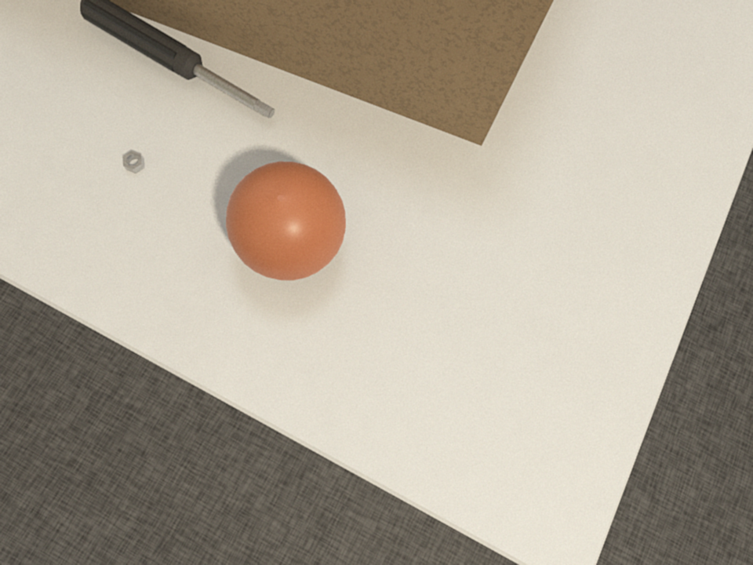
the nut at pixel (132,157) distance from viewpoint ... 301 mm.
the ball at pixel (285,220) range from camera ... 242 mm.
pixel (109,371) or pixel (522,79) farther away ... Pixel (109,371).
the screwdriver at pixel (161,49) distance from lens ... 303 mm.
